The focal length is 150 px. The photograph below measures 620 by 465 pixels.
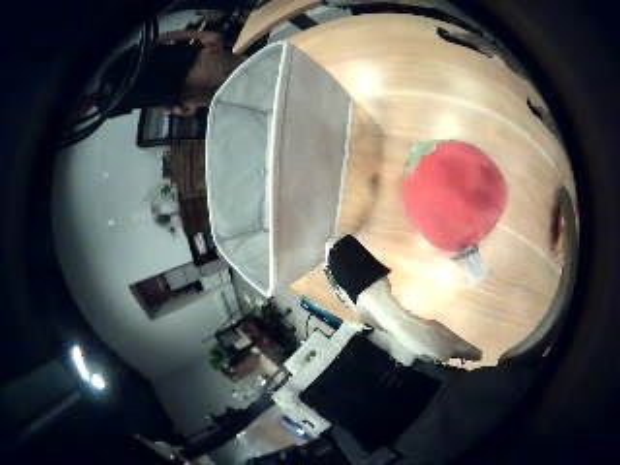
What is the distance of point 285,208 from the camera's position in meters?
0.159

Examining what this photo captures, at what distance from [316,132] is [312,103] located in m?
0.036

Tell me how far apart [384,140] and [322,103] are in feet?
0.357

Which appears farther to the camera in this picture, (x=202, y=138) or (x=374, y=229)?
(x=202, y=138)

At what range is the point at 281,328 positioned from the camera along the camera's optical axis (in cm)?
211.4

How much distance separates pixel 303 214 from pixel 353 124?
17.8 centimetres

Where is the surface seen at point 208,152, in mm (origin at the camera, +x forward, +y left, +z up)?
(239, 208, 156)

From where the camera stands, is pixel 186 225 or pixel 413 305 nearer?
pixel 413 305

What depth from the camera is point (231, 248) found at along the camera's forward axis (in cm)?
31.1

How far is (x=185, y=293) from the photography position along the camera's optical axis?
95.19 inches

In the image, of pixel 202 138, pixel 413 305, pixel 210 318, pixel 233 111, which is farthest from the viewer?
pixel 210 318

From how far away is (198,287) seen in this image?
260.0 cm

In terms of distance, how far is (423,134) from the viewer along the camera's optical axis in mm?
150

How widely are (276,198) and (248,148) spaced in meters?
0.253

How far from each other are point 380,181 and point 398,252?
0.396 ft

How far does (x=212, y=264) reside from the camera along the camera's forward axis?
2.419 meters

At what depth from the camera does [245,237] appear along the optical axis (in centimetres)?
36.0

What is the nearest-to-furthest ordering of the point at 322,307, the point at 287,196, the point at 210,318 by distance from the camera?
the point at 287,196 < the point at 322,307 < the point at 210,318

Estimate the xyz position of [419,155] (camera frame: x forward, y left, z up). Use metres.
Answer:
(0.123, -0.117, 0.078)

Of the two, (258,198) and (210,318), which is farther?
(210,318)

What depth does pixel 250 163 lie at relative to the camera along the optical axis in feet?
1.056

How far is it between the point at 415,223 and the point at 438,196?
4.3 centimetres

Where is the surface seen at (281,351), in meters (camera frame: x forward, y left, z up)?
(1.896, 0.455, -2.007)
